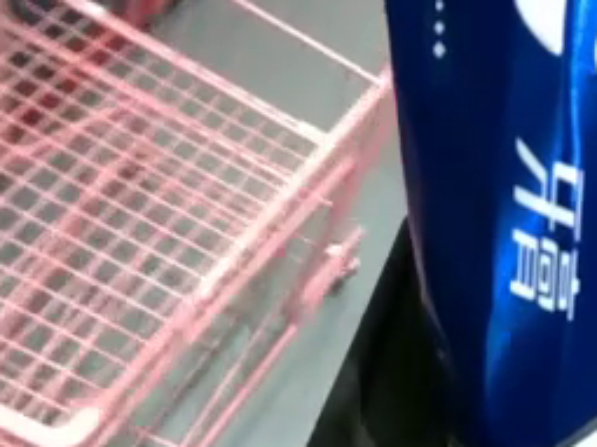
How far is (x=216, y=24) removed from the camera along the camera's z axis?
1.524m

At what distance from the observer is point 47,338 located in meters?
1.235

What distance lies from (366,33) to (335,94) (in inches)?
6.63

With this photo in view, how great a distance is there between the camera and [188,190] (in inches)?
53.42

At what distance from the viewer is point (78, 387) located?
1.199 m

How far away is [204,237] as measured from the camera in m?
1.346

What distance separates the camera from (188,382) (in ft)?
4.043

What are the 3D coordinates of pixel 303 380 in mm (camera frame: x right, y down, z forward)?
(5, 257, 1267)

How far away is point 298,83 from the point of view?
4.938 ft

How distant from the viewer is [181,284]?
4.258 ft

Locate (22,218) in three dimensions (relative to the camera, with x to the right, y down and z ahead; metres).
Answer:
(-0.420, -0.004, 1.310)

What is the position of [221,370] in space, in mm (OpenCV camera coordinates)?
(-121, 236, 1259)

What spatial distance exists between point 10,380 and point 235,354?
0.309 m

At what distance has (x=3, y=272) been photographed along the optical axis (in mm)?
1280
